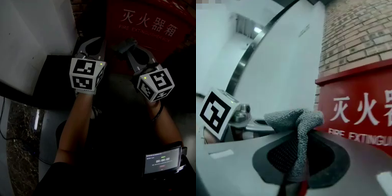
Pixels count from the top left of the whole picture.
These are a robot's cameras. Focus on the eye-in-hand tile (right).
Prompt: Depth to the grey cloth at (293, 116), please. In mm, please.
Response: It's 102 millimetres away.

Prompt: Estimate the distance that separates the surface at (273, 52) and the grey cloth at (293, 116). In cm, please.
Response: Estimated: 62.0 centimetres.

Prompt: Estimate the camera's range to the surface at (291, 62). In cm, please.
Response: It's 57.5 centimetres away.

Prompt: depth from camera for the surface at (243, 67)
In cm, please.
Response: 45.6 centimetres or so.

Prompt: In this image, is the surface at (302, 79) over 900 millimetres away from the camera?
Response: No

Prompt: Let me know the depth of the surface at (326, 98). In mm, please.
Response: The surface at (326, 98) sits about 210 millimetres away.

